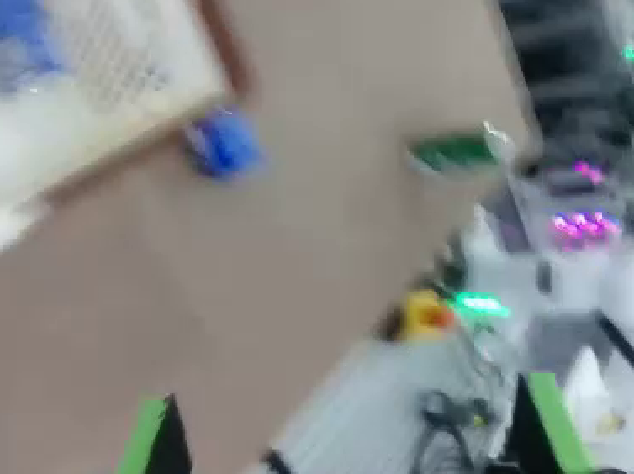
Which of the basket at x=4, y=9 and the point at x=116, y=210 is at the greater distance from the camera? Use a full sentence.
Ranking the basket at x=4, y=9 and the point at x=116, y=210 by depth, the farther comes out as the point at x=116, y=210.

Along the viewing direction, how far away is the point at x=110, y=355? Use a full sentence.
The scene depth at the point at x=110, y=355 is 0.490 meters.

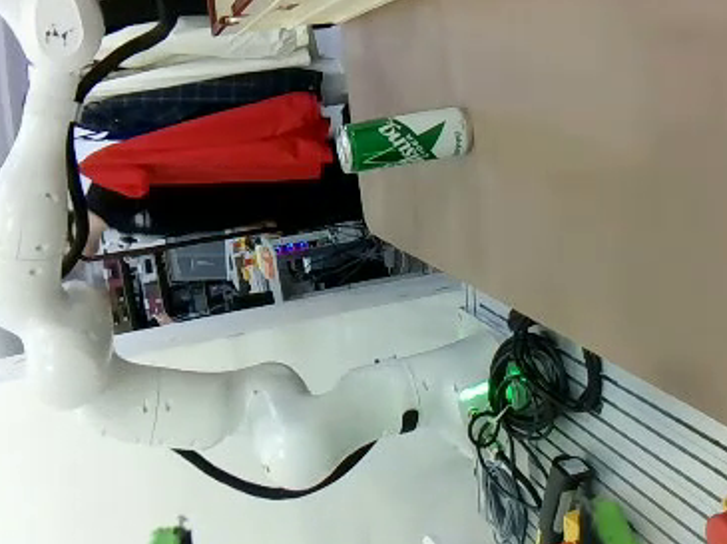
Which of the point at x=170, y=333 and the point at x=299, y=417 is at the greater distance from the camera? Use a full sentence.
Ranking the point at x=170, y=333 and the point at x=299, y=417 by depth, the farther comes out as the point at x=170, y=333.

Along the viewing direction, how far away is the point at x=30, y=162? Use a full sentence.
The scene depth at the point at x=30, y=162 is 0.774 meters.

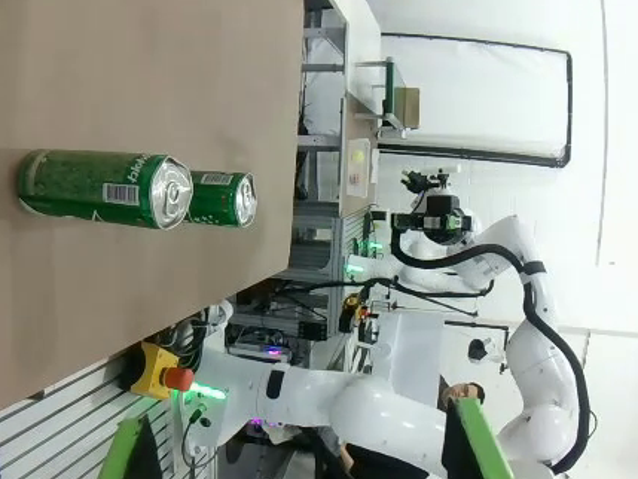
Which of the drinks at x=104, y=188 and the point at x=620, y=201 is at the greater distance from the camera? Use a full sentence.
Ranking the drinks at x=104, y=188 and the point at x=620, y=201 by depth, the farther comes out as the point at x=620, y=201.

Along the viewing direction, how far away is the point at x=333, y=286? Use a full sentence.
The scene depth at the point at x=333, y=286 is 2.651 meters.

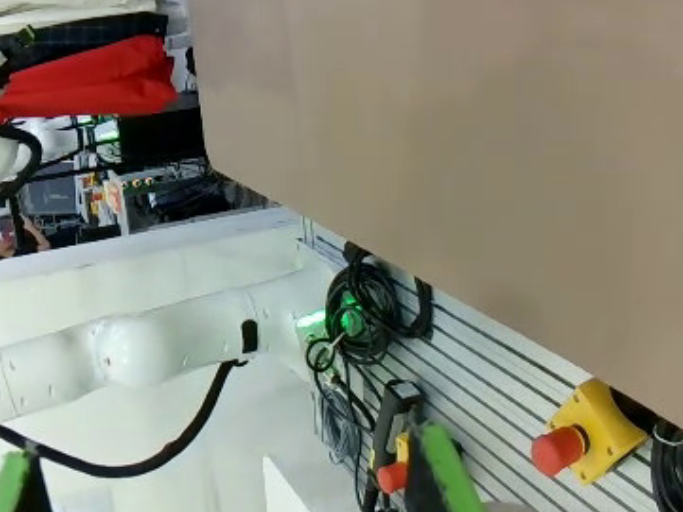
Which of the red stop button at x=566, y=443 and the point at x=519, y=378 is at the greater distance from the camera? Use a full sentence.
Ranking the red stop button at x=566, y=443 and the point at x=519, y=378 by depth, the farther comes out as the point at x=519, y=378.

Along the viewing direction, how far away is the point at x=432, y=78? Use a full sentence.
The scene depth at the point at x=432, y=78 is 0.533 meters.

